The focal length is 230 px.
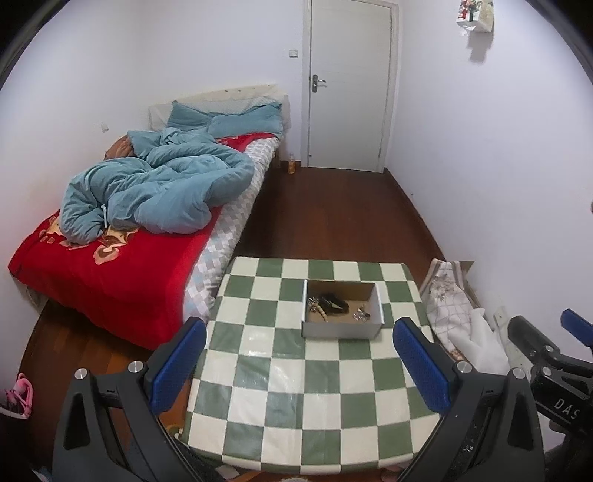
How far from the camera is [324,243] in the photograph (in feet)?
4.849

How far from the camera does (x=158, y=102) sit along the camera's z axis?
1.802 metres

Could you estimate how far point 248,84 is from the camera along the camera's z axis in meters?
1.793

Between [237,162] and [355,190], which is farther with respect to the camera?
[355,190]

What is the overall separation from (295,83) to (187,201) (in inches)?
75.47

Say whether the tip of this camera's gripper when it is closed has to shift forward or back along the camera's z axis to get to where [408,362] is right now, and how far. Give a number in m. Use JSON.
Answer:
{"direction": "back", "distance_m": 0.039}

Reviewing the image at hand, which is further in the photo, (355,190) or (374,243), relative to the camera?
(355,190)

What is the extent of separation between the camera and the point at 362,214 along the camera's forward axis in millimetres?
1758

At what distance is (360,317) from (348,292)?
74 millimetres

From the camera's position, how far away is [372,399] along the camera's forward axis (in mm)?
389

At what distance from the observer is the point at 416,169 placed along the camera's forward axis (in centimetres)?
164.0

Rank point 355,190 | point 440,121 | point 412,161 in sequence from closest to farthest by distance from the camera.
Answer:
point 440,121
point 412,161
point 355,190

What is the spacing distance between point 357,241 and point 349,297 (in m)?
0.974

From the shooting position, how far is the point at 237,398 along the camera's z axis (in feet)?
1.279

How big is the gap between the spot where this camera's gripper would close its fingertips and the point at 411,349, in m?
0.068

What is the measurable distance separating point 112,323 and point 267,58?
2.402 meters

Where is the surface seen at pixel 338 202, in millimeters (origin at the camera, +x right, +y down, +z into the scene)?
(343, -410, 1870)

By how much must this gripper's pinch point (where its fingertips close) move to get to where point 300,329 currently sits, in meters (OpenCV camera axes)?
(0.004, 0.152, 0.396)

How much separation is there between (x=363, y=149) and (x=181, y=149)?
1.912 metres

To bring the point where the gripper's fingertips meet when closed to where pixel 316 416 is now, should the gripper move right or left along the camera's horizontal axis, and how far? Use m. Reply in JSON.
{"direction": "right", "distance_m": 0.036}

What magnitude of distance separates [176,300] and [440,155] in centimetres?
167.1

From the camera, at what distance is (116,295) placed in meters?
0.532

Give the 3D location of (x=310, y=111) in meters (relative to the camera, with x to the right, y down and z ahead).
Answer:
(0.123, -1.425, 2.005)

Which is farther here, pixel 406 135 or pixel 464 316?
pixel 406 135

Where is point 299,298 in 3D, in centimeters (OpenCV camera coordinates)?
(0.4, 12.4, 59.7)

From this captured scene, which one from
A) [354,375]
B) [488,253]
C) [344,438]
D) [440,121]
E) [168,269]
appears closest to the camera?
[344,438]

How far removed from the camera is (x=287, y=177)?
223.6 cm
